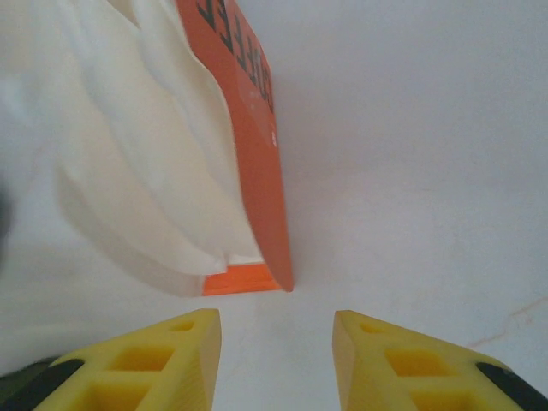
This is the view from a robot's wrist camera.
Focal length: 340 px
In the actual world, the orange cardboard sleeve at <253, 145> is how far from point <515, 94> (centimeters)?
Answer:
16.1 cm.
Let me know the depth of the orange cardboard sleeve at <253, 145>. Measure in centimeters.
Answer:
13.2 cm.
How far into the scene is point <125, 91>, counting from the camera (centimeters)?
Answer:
10.2 cm.
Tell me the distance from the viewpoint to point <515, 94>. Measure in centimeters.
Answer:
18.9 cm.
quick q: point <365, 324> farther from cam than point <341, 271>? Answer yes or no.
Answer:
No.
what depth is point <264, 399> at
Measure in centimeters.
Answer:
18.5 cm.
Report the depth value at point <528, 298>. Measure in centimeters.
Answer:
17.7 cm.
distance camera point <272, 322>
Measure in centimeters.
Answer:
18.9 cm.
